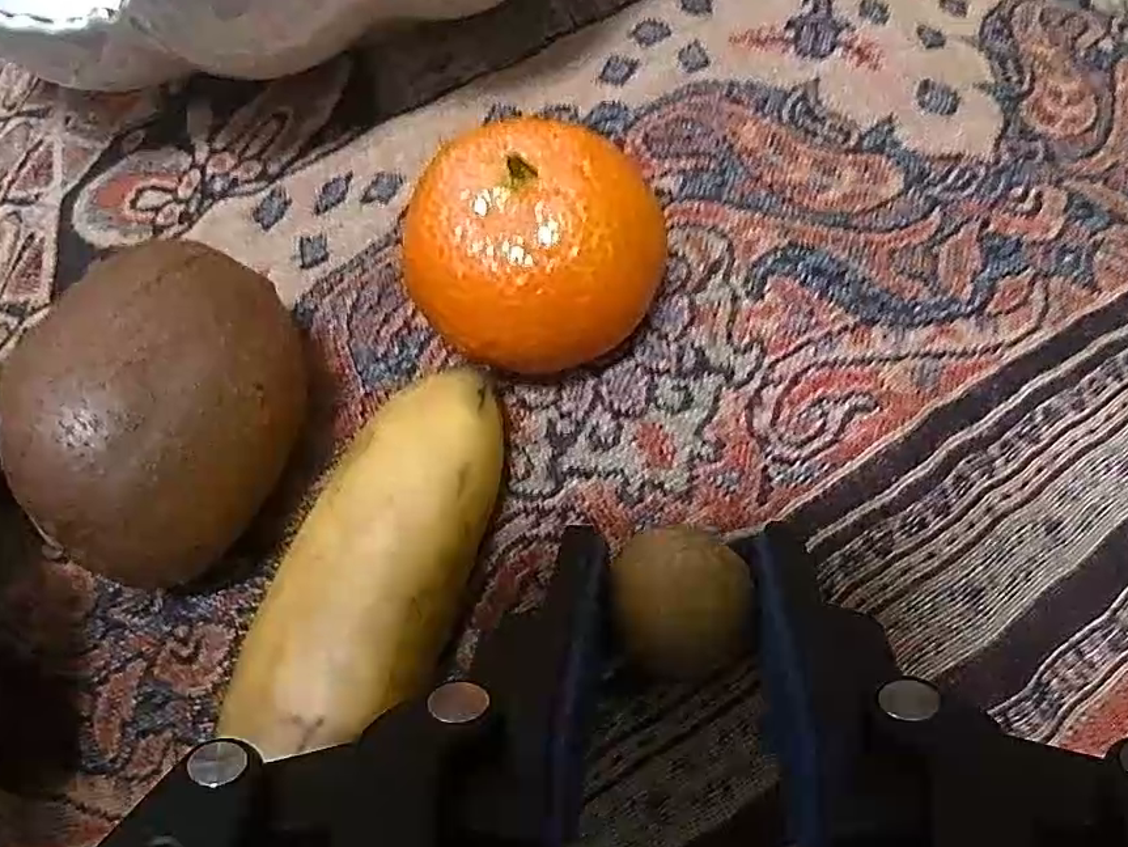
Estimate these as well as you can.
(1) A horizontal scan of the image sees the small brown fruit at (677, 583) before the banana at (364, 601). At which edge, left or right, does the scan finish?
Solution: left
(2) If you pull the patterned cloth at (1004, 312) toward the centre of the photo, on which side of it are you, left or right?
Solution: left
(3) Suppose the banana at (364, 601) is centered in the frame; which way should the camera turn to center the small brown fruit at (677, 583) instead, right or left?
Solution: right
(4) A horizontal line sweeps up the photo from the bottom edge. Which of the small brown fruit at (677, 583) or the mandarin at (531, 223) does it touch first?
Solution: the small brown fruit
